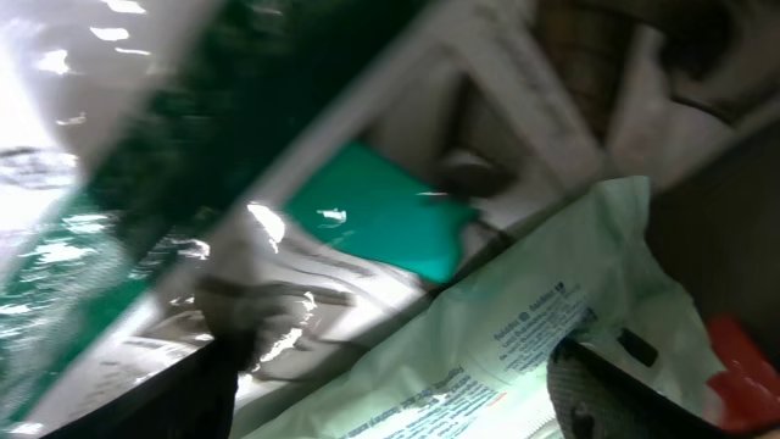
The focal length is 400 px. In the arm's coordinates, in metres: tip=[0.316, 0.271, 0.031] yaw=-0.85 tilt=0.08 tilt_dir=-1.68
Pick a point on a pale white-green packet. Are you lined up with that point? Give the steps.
Pale white-green packet: at (456, 367)
Going straight down, the gripper lands at: (389, 359)
Error right in the image ≈ 0.014 m
Error up in the image ≈ 0.007 m, ignoring height (the point only appears below the landing spot because of the viewpoint)
Image right, in the arm's axes = (cos(yaw), sin(yaw)) = (cos(-0.85), sin(-0.85)) = (0.660, -0.751)
Image up, in the arm's axes = (-sin(yaw), cos(yaw)) = (0.751, 0.660)
Move = error right × image right + error up × image up = 0.014 × (0.660, -0.751) + 0.007 × (0.751, 0.660) = (0.014, -0.006) m
New position = tip + move = (0.316, 0.271) + (0.014, -0.006) = (0.330, 0.265) m
Length of the move = √(0.014² + (-0.006)²) = 0.015 m
Lined up (within 0.02 m)? 0.015 < 0.02, so yes
